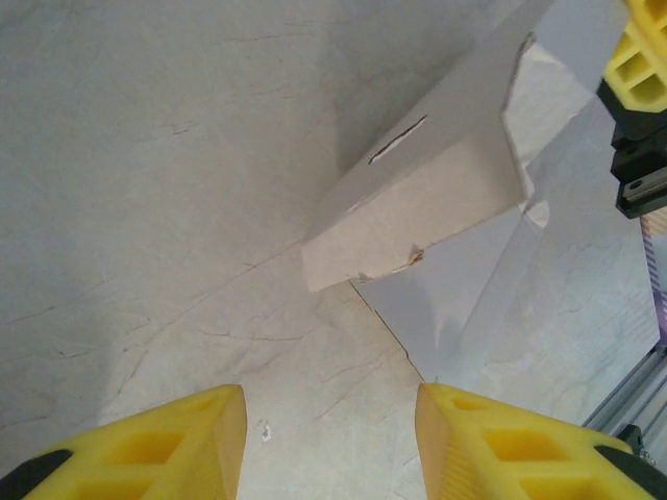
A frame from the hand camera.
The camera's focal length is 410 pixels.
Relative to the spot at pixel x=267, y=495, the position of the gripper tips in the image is higher.
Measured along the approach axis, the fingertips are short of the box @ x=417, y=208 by 5.6 centimeters.
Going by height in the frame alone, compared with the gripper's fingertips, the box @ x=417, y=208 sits higher.
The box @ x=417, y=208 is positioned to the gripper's right.
